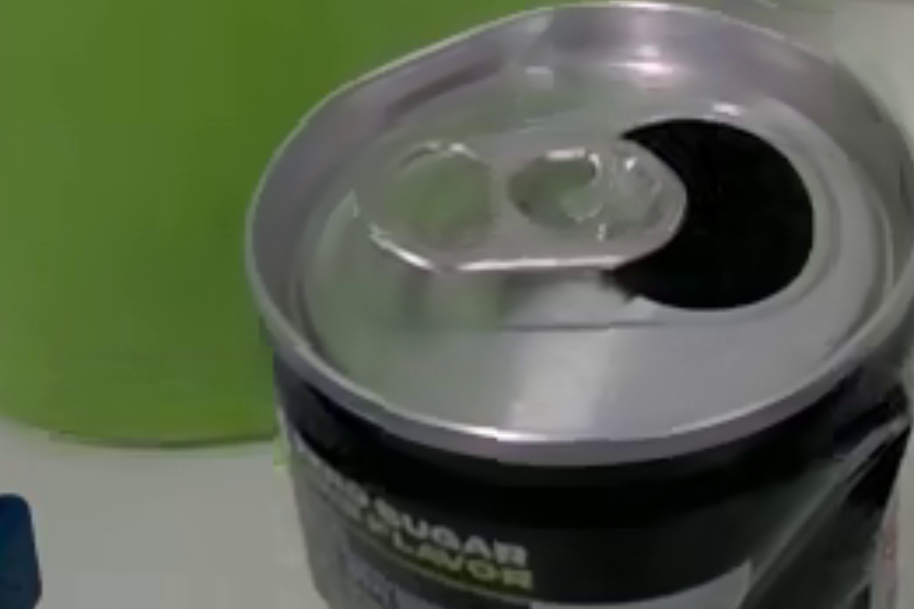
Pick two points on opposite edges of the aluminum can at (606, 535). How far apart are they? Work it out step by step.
Physical size ≈ 4.8 cm
Endpoints: (302, 535), (891, 535)
Size in the image = 891 − 302 = 589 px
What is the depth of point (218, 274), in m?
0.204
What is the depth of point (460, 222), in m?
0.108
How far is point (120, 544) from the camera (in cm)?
21.1
